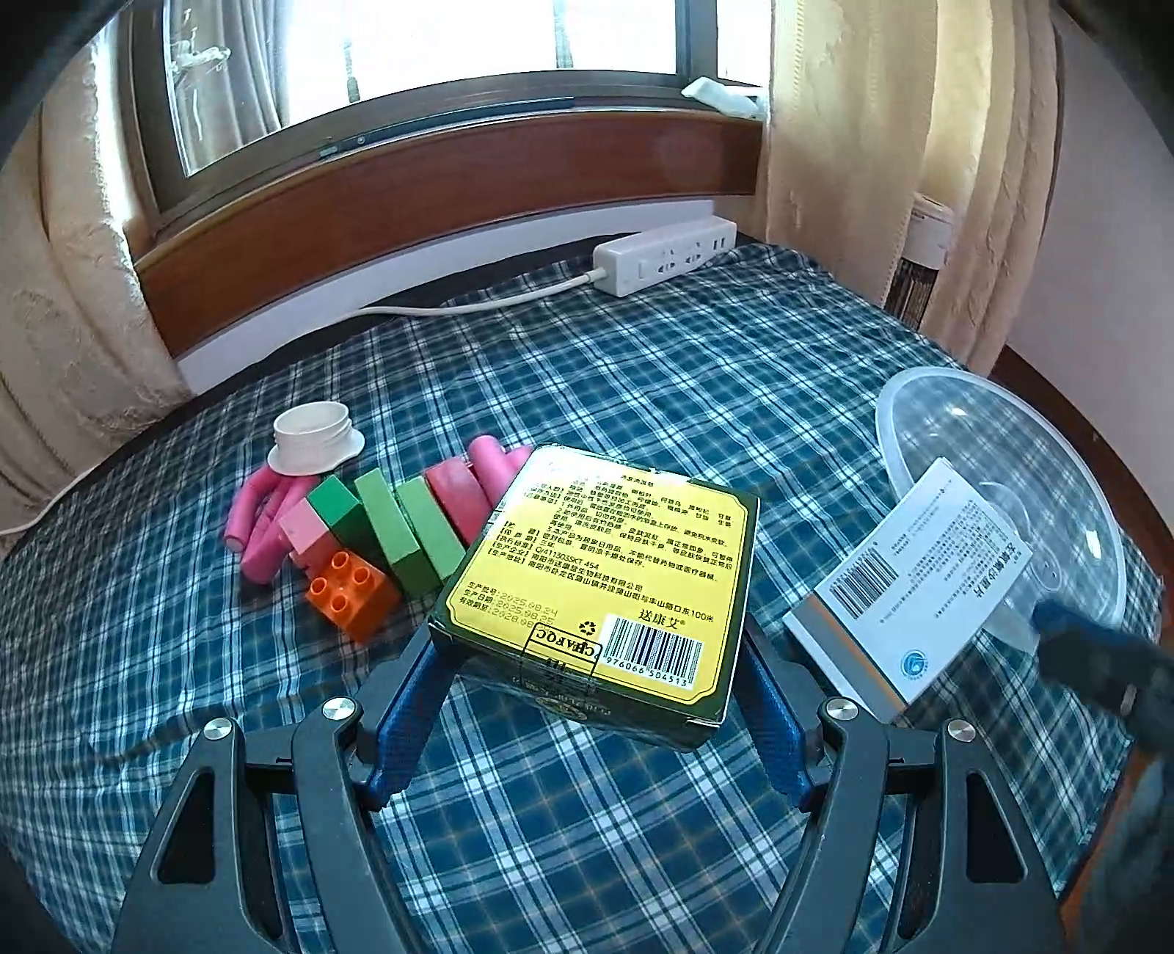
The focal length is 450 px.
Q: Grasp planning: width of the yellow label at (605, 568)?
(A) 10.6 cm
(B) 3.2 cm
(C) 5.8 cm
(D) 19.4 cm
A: (C)
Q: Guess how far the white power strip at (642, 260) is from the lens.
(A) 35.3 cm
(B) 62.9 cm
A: (A)
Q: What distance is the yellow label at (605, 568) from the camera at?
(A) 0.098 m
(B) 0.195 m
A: (A)
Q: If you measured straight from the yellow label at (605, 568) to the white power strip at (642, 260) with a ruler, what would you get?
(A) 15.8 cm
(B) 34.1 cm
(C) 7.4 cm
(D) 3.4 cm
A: (B)
